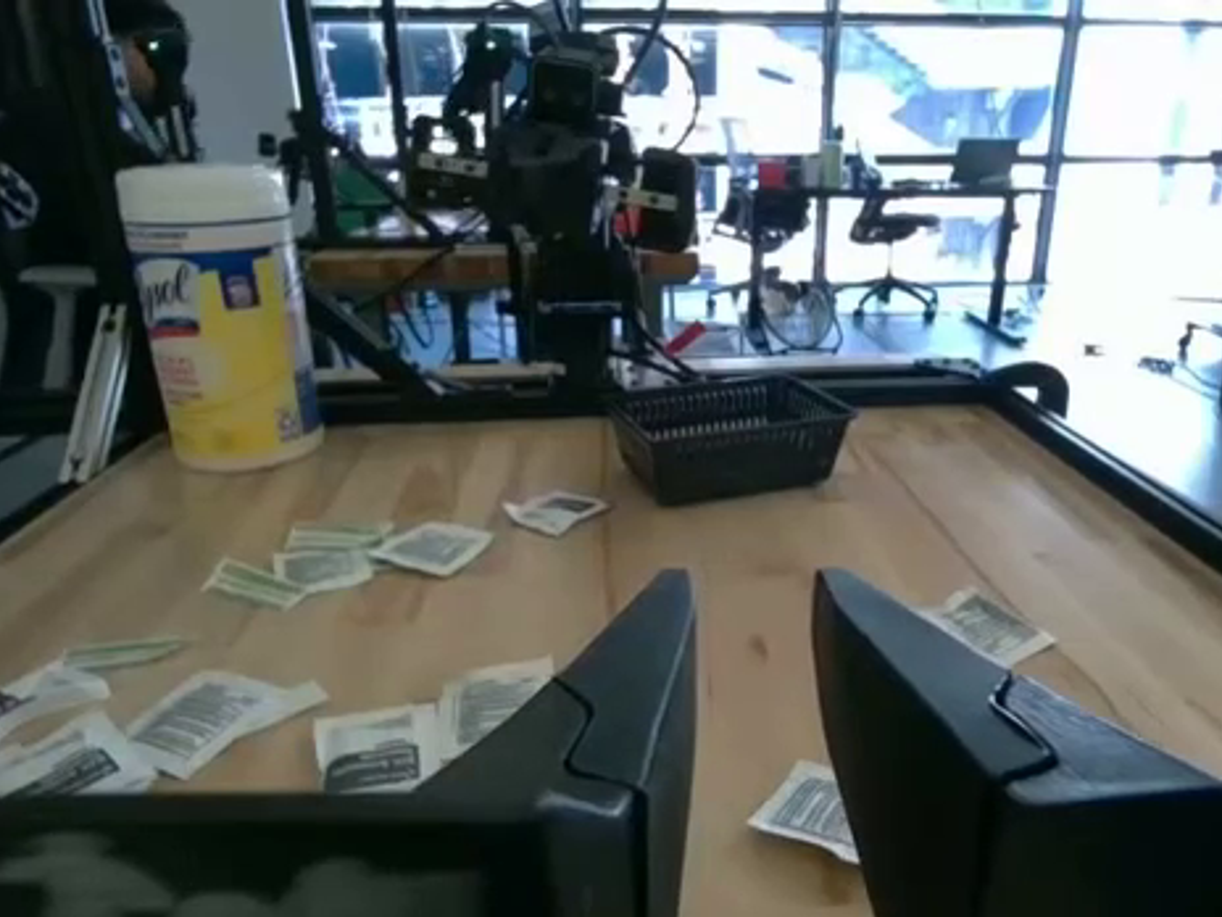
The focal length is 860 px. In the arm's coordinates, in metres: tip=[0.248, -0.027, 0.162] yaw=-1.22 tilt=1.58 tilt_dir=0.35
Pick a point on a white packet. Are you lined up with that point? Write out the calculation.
White packet: at (59, 686)
Spot straight below the gripper: below the image
Gap right in the image: about -0.304 m
Gap up in the image: about 0.231 m
Image right, in the arm's axes = (cos(yaw), sin(yaw)) = (cos(-1.22), sin(-1.22)) = (0.344, -0.939)
Image up, in the arm's axes = (-sin(yaw), cos(yaw)) = (0.939, 0.344)
Move = gap right * image right + gap up * image up = -0.304 * (0.344, -0.939) + 0.231 * (0.939, 0.344) = (0.112, 0.365) m
Goal = tip + move = (0.248, -0.027) + (0.112, 0.365) = (0.360, 0.338) m
Distance to move = sqrt(0.112^2 + 0.365^2) = 0.382 m
Lined up (within 0.02 m)? 0.382 >= 0.02, so no
